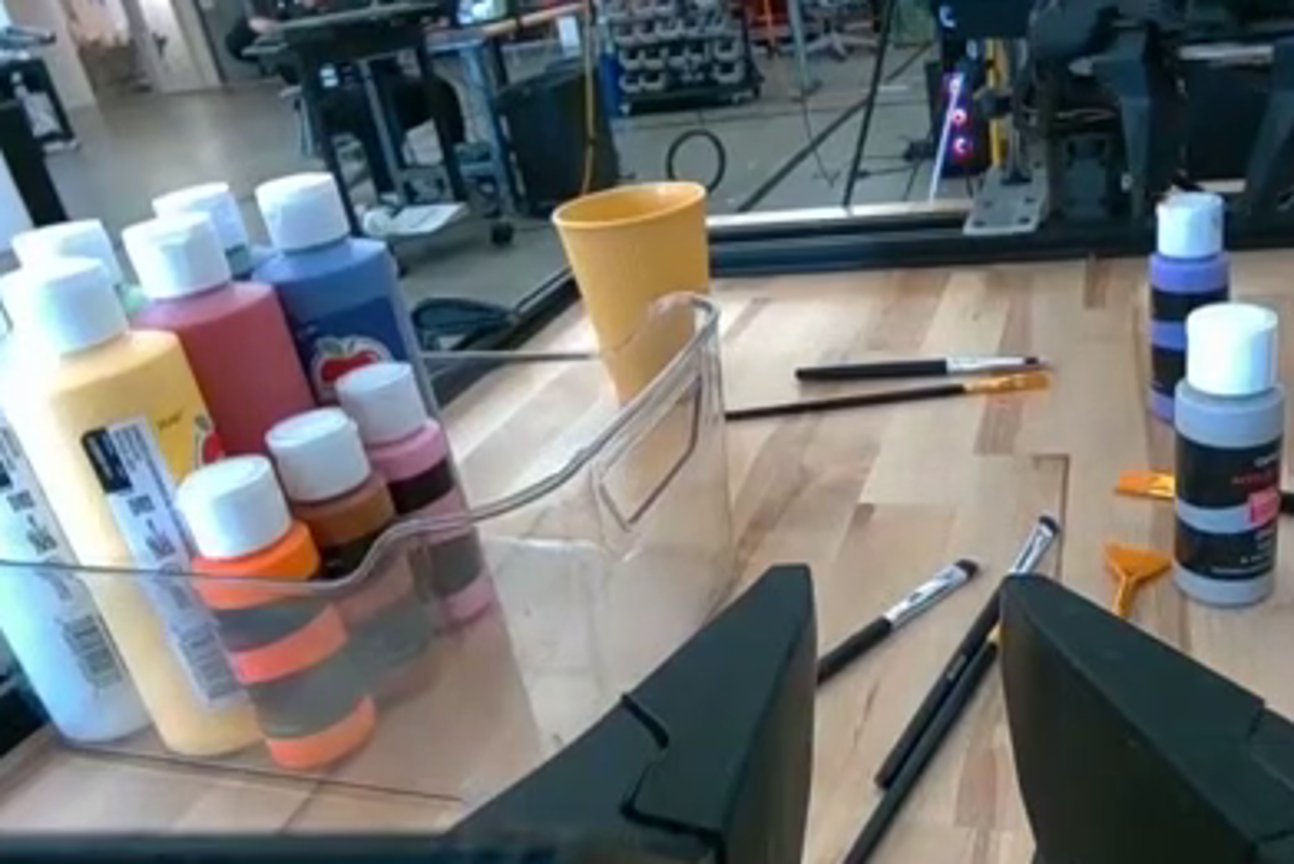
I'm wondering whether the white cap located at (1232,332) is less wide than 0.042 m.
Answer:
yes
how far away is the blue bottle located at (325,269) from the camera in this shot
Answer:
0.382 m
